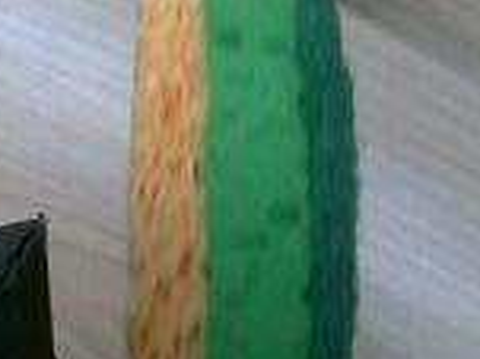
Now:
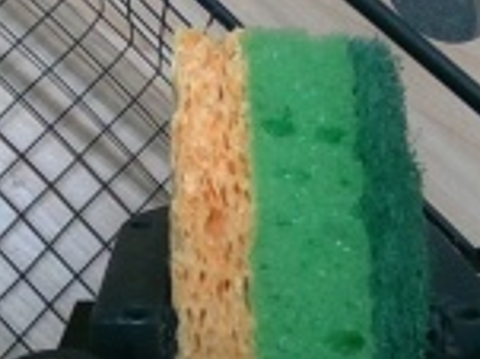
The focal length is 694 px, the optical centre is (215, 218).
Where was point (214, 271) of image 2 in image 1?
moved
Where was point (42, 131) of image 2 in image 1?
out of view
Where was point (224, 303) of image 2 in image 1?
moved
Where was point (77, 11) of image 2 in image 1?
out of view
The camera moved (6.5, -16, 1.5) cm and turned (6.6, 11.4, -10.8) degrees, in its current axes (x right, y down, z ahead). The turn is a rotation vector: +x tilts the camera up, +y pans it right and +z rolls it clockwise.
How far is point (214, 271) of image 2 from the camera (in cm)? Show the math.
In image 1: it moved, so can't triangulate
Estimated depth ≈ 7.5 cm
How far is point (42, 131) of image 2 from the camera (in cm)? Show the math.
In image 1: out of view, so can't triangulate
Estimated depth ≈ 21.7 cm
